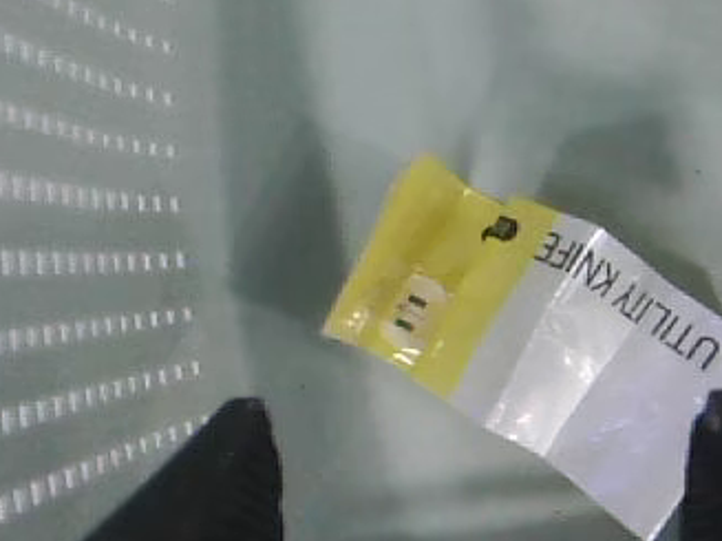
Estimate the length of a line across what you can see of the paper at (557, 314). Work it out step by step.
Physical size: about 4.0 cm
Edges: (486, 426), (609, 235)
Size in pixels = sqrt((609 - 486)^2 + (426 - 235)^2) = 227 px
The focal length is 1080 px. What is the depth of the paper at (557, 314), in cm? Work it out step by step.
Depth = focal length * physical size / size in pixels = 1080 * 4.0 / 227 = 19.0 cm
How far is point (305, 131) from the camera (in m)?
0.22
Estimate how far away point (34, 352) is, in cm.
15.9
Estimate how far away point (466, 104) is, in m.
0.22
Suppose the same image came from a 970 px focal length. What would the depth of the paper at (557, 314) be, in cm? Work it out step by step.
Depth = focal length * physical size / size in pixels = 970 * 4.0 / 227 = 17.1 cm
